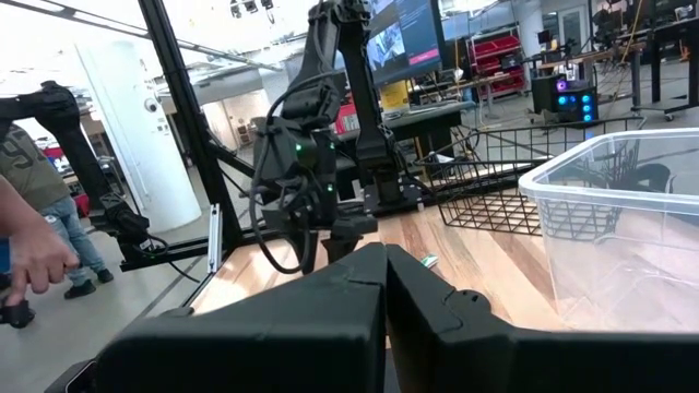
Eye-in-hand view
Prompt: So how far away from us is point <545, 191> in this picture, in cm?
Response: 28.7 centimetres.

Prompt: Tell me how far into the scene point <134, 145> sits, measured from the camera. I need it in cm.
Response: 410.3 centimetres.

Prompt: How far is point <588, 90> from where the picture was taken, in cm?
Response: 443.4 centimetres.

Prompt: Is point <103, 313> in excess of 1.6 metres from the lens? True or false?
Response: True.

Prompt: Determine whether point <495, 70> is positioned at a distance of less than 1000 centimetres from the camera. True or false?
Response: True.

